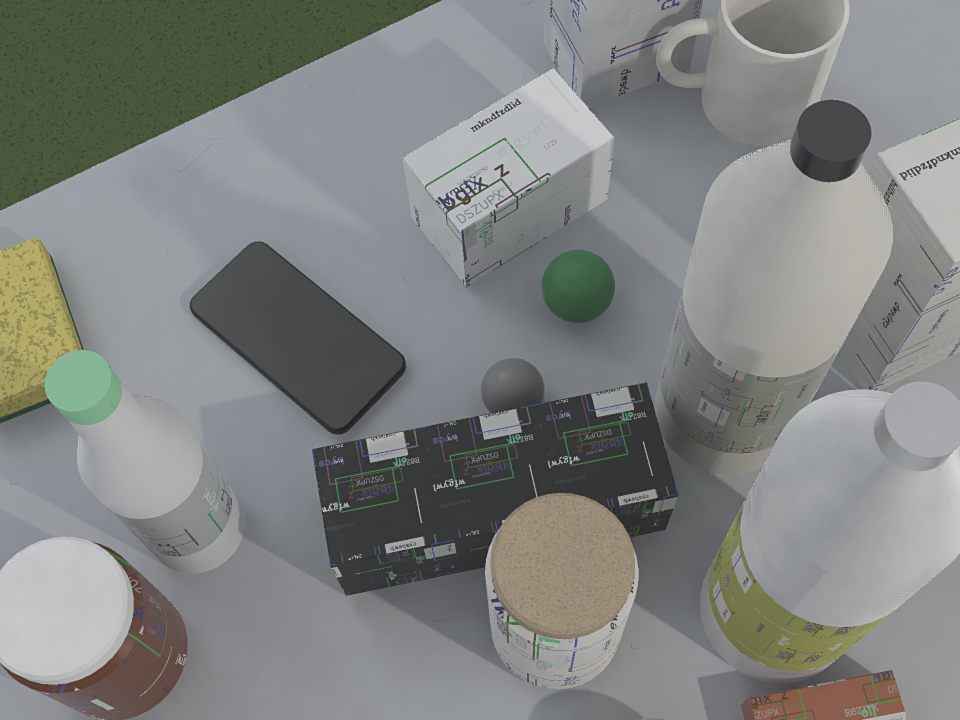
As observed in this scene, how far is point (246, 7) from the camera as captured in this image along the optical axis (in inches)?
70.31

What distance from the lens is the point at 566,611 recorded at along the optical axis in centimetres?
61.8

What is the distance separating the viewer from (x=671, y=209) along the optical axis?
871 mm

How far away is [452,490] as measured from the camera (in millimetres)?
722

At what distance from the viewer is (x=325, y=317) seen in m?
0.837

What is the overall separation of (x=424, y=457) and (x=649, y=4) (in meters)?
0.330

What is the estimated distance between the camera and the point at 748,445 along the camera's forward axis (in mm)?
746

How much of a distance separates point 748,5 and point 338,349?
1.176ft

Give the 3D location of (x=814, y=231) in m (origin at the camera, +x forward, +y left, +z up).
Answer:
(0.556, -0.144, 0.055)

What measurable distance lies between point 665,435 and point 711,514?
5.6cm

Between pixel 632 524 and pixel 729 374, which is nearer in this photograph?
pixel 729 374

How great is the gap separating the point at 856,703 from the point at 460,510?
24.2 centimetres

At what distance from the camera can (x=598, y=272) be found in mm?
804

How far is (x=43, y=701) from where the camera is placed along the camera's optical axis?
0.752 m

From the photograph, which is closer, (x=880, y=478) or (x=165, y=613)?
(x=880, y=478)

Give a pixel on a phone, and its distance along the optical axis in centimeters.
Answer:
(298, 337), 83.2 centimeters

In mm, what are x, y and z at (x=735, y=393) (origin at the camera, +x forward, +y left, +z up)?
(680, -135, -18)

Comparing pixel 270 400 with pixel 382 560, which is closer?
pixel 382 560
